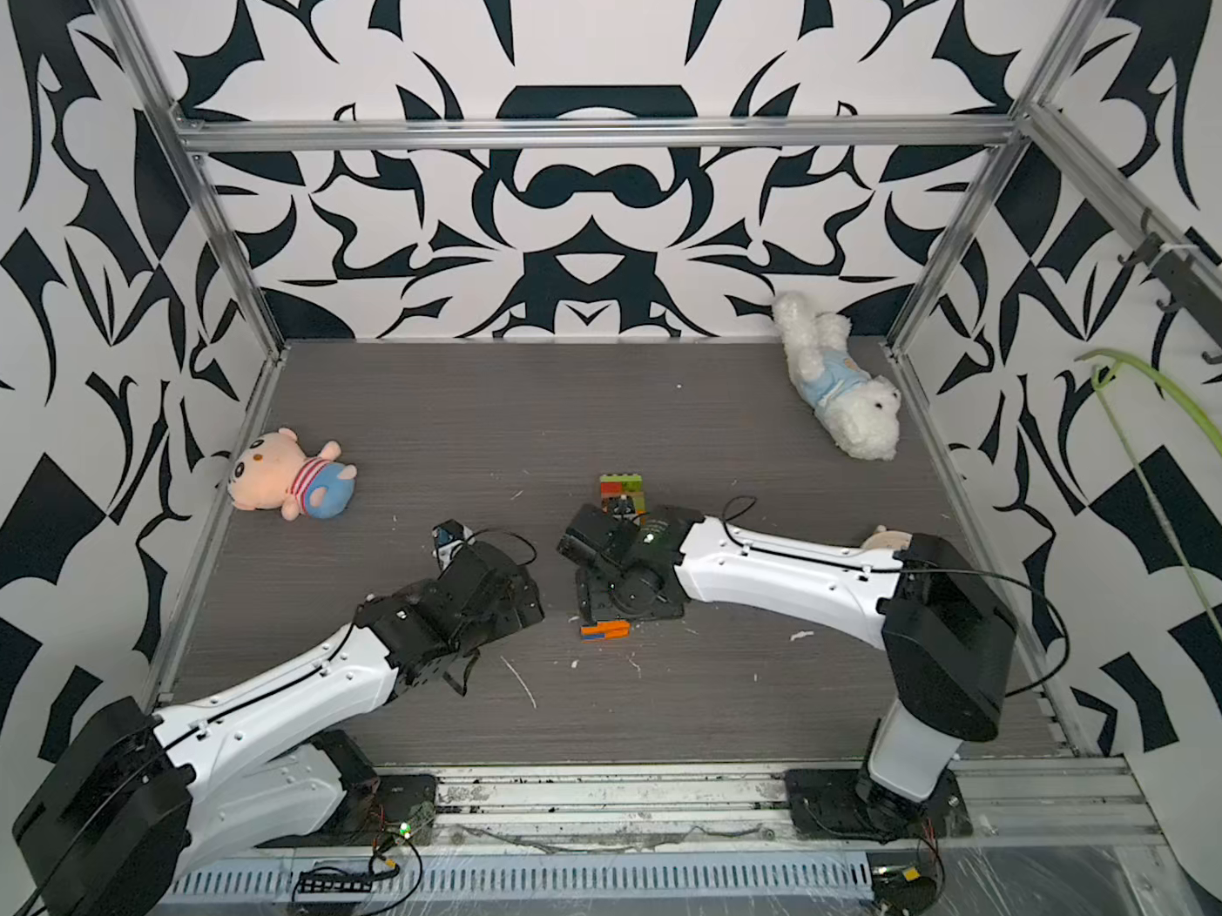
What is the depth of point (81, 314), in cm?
78.7
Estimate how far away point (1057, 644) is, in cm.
89.9
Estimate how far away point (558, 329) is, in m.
1.252
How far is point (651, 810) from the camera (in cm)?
76.3
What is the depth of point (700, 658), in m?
0.870
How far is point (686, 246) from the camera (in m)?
1.118
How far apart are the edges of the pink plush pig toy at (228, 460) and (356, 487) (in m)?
0.187
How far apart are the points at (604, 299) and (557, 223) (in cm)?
17.4
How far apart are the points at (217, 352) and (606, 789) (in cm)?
84.8
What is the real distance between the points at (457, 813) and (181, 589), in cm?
52.9
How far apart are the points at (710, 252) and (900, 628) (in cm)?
78.9
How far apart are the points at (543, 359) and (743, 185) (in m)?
0.467
